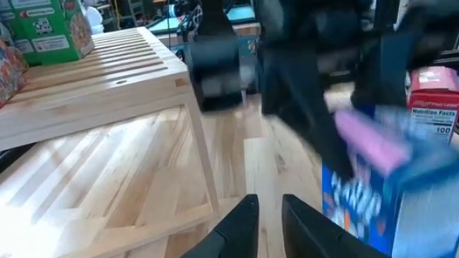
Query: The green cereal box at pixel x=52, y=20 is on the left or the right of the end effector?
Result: left
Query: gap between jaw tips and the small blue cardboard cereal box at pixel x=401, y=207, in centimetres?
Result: 5 centimetres
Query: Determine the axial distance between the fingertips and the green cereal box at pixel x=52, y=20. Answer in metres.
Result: 0.24 metres
